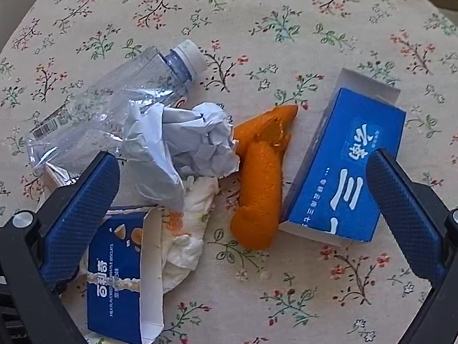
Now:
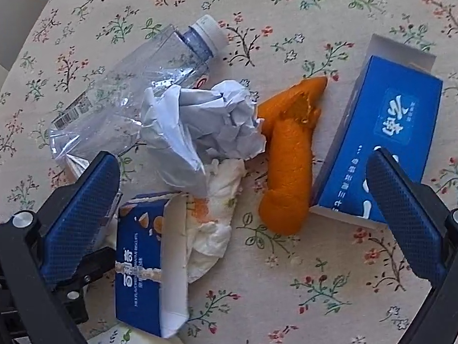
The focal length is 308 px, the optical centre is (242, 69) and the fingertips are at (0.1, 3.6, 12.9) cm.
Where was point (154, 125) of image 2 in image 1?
[139, 139]
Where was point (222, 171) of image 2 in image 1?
[197, 187]
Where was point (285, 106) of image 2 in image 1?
[258, 130]
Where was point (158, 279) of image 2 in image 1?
[137, 288]
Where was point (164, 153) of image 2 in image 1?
[147, 166]
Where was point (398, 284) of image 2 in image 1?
[363, 299]
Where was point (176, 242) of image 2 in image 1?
[152, 253]
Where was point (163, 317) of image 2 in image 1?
[142, 326]
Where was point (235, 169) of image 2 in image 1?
[209, 186]
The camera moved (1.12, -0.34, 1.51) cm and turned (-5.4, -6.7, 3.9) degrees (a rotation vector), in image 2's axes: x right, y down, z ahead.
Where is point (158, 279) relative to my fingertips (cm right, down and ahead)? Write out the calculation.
Match in image 1: (137, 288)
Lens distortion: too large to triangulate
Estimated depth ≈ 15.2 cm
Right of the camera ≈ -5.2 cm
Down from the camera ≈ 12.9 cm
From the fingertips = (right, down, depth) - fingertips = (-5.2, 12.9, 15.2) - (0.1, 3.6, 12.9) = (-5.3, 9.3, 2.3) cm
Is that point where the fingertips would close? no
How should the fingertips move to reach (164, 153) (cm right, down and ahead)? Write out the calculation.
Match in image 1: (147, 166)
Lens distortion: too large to triangulate
Estimated depth ≈ 16.4 cm
Right of the camera ≈ -4.4 cm
Down from the camera ≈ 4.7 cm
From the fingertips = (right, down, depth) - fingertips = (-4.4, 4.7, 16.4) - (0.1, 3.6, 12.9) = (-4.5, 1.1, 3.5) cm
Is that point where the fingertips would close? no
